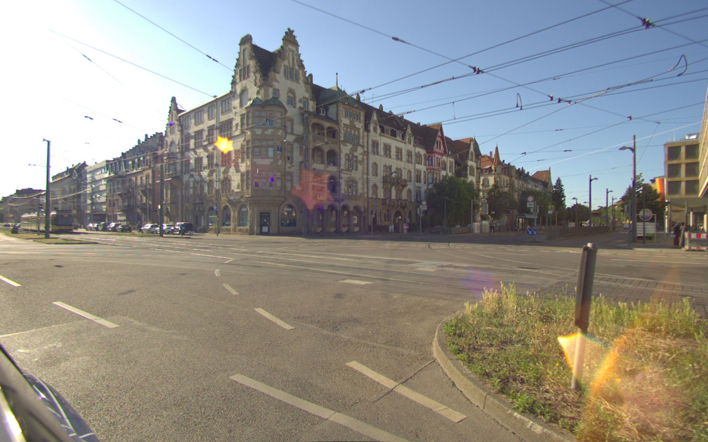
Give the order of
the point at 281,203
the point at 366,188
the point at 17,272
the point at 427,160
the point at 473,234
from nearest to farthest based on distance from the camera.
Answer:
the point at 17,272 < the point at 281,203 < the point at 473,234 < the point at 366,188 < the point at 427,160

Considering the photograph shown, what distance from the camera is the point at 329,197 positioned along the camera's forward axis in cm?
4907

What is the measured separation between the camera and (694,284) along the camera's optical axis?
31.1 feet

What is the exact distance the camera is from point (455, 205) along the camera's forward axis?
210 ft

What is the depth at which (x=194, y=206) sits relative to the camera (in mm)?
55119

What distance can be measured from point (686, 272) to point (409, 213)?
56992 mm

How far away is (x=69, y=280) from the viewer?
32.9ft

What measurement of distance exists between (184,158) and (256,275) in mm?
53831

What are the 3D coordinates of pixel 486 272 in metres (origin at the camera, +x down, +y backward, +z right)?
(1.63, -11.64, 4.38)

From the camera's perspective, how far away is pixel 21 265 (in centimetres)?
1384

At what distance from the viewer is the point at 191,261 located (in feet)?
49.7

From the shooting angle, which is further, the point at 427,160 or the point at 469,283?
the point at 427,160

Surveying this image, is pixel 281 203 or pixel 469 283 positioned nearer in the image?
pixel 469 283

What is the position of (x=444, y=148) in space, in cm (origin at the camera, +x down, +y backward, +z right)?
(-1401, -7460, 1952)

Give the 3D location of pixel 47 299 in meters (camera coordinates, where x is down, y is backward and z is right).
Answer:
(1.58, -7.53, -6.16)

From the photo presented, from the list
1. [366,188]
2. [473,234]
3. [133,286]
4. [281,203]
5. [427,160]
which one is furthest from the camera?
[427,160]

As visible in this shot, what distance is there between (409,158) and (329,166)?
2342 centimetres

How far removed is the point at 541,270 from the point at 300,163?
3896 cm

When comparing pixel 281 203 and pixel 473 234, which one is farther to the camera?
pixel 473 234

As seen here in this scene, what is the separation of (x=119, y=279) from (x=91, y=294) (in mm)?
2245

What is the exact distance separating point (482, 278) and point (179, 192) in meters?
57.3

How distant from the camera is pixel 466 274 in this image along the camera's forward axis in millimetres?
11232

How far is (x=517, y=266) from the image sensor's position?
13.7 metres
